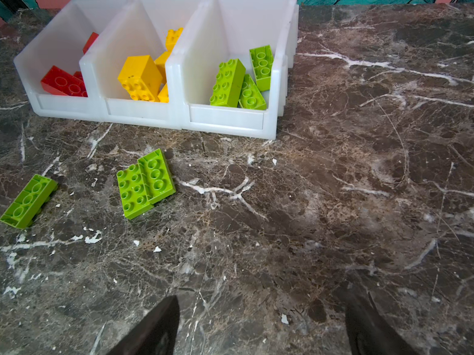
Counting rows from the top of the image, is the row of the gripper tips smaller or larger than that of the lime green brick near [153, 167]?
larger
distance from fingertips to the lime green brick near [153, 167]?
22.4 centimetres
